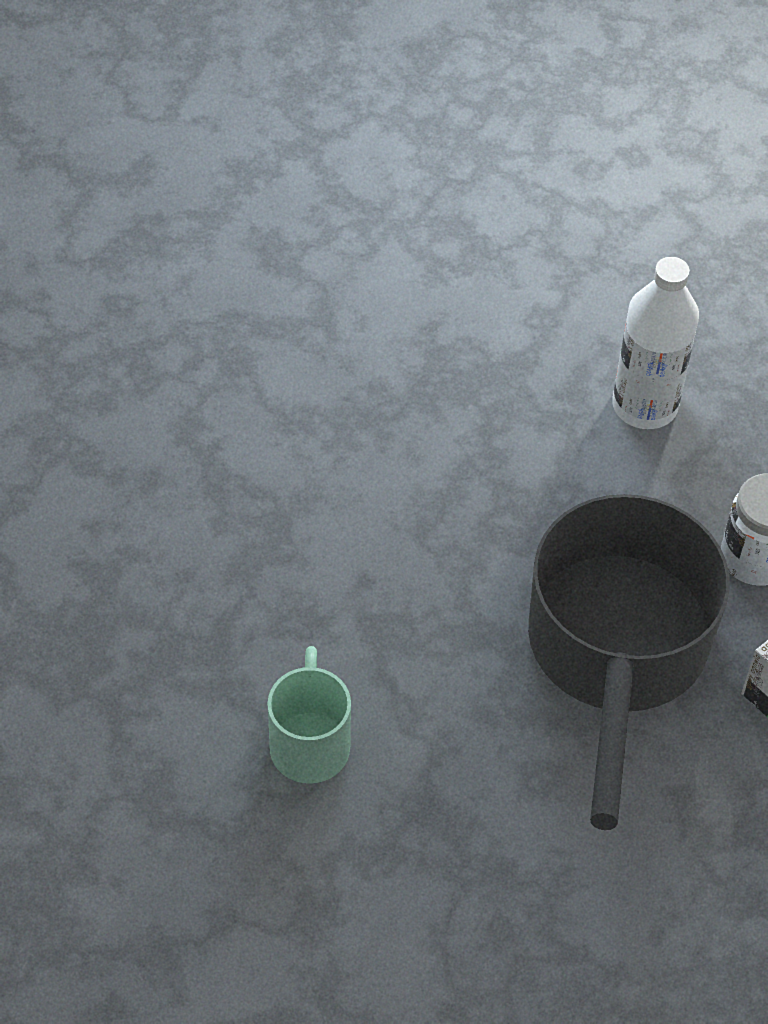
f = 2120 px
I'm wondering how far the bottle at x=656, y=348 is from the mug at x=309, y=723. (Unit: meters) Number only.
=> 0.47
I'm wondering how far the pot at x=629, y=605 is from the point at x=628, y=505. (Unit: meters) Number only.
=> 0.10
I'm wondering how far the point at x=42, y=38 is from the point at x=600, y=231. (Unit: meters) Number only.
=> 0.66
I'm wondering how far the point at x=649, y=707 is from the point at x=43, y=415. (Unit: meters) Number only.
=> 0.64
